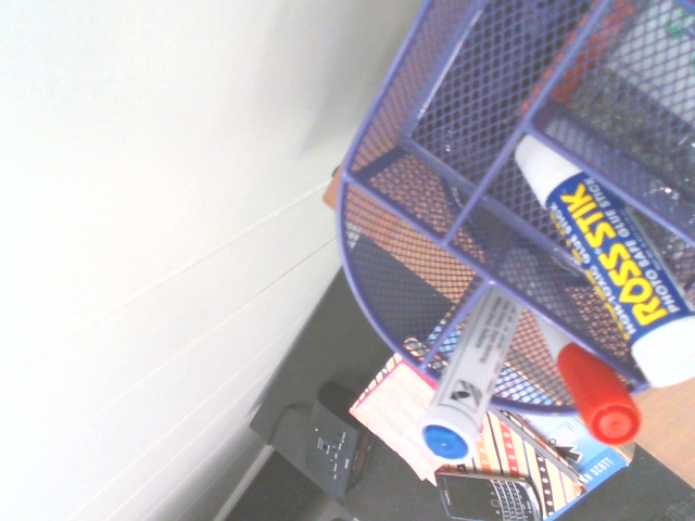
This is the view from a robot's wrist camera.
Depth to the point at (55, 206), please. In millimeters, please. 199 mm
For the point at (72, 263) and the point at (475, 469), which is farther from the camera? The point at (475, 469)
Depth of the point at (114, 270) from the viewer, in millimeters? 259 mm
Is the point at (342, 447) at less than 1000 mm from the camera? Yep
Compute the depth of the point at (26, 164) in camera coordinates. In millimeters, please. 176 mm
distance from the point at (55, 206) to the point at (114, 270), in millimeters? 63 mm
